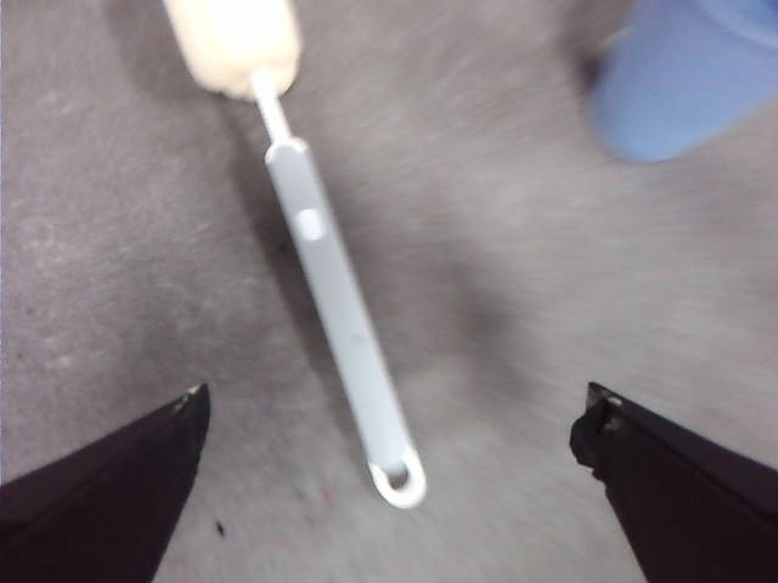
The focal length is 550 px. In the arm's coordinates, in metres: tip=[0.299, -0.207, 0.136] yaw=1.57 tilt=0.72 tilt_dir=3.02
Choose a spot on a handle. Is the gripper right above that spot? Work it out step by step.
Handle: at (347, 334)
Where the gripper would land: (373, 459)
Offset right in the picture: about -0.012 m
Offset up in the picture: about 0.051 m
Picture right, in the arm's axes = (cos(yaw), sin(yaw)) = (cos(1.57), sin(1.57)) = (0.001, 1.000)
Picture up, in the arm's axes = (-sin(yaw), cos(yaw)) = (-1.000, 0.001)
Move = offset right * picture right + offset up * picture up = -0.012 * (0.001, 1.000) + 0.051 * (-1.000, 0.001) = (-0.051, -0.012) m
Goal = tip + move = (0.299, -0.207) + (-0.051, -0.012) = (0.248, -0.219) m
Distance to move = sqrt((-0.051)^2 + (-0.012)^2) = 0.052 m
Lined up (within 0.02 m)? 0.052 >= 0.02, so no
